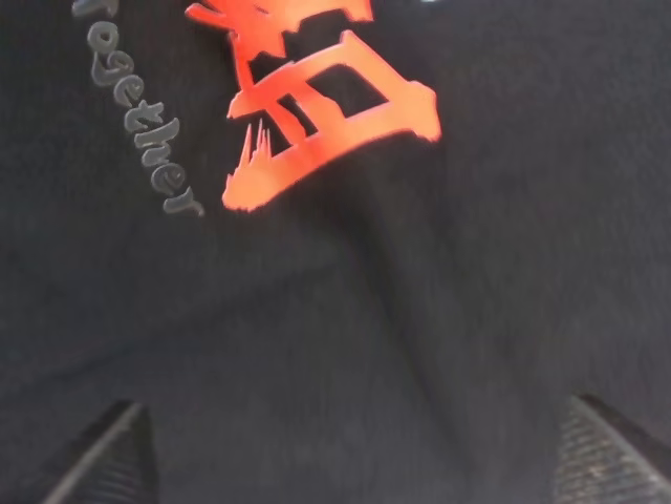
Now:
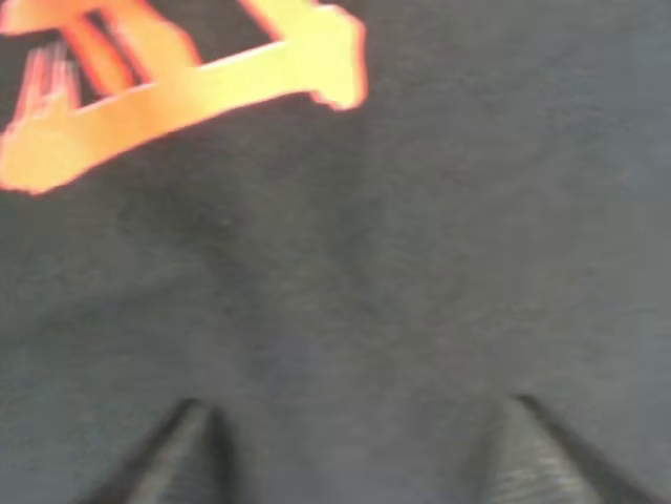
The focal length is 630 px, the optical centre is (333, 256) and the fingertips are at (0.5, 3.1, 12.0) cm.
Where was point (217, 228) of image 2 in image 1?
[358, 221]
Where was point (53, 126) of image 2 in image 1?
[258, 168]
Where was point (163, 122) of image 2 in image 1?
[324, 155]
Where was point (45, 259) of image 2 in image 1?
[253, 252]
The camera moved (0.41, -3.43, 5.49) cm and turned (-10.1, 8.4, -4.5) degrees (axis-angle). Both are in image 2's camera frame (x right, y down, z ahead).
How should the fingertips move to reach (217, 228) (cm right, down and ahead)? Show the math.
In image 1: (358, 221)
Lens distortion: small
With the camera's turn undone = (358, 221) rotated by (10.1, -8.4, 4.5) degrees = (272, 105)
Parallax in y = 105 − 228 = -123 px
Pixels from centre = 105 − 256 = -151 px
Depth = (focal length × move down − pixels from centre × move ahead) / parallax = (630 × (-3.43) − (-151) × 5.49) / (-123) = (-2160.9 − (-828.99)) / (-123) = -1331.91 / (-123) = 10.8 cm
Right of the camera = (x − centre x) × depth / focal length = (217 − 333) × 10.8 / 630 = -2.0 cm
Down from the camera = (y − centre y) × depth / focal length = (228 − 256) × 10.8 / 630 = -0.5 cm
From the fingertips = (right, down, depth) − fingertips = (-2.0, -0.5, 10.8) − (0.5, 3.1, 12.0) = (-2.5, -3.6, -1.2) cm
Would closing now pinch that exact spot? no
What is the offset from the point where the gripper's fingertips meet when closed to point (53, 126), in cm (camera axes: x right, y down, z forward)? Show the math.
In image 1: (258, 168)
Lens distortion: small
With the camera's turn undone = (258, 168) rotated by (10.1, -8.4, 4.5) degrees = (169, 36)
Parallax in x = 169 − 53 = 116 px
Pixels from centre = 169 − 333 = -164 px
Depth = (focal length × move right − pixels from centre × move ahead) / parallax = (630 × 0.41 − (-164) × 5.49) / 116 = (258.3 − (-900.36)) / 116 = 1158.66 / 116 = 10.0 cm
Right of the camera = (x − centre x) × depth / focal length = (53 − 333) × 10.0 / 630 = -4.4 cm
Down from the camera = (y − centre y) × depth / focal length = (126 − 256) × 10.0 / 630 = -2.1 cm
From the fingertips = (right, down, depth) − fingertips = (-4.4, -2.1, 10.0) − (0.5, 3.1, 12.0) = (-4.9, -5.2, -2.0) cm
Would closing now pinch that exact spot? no
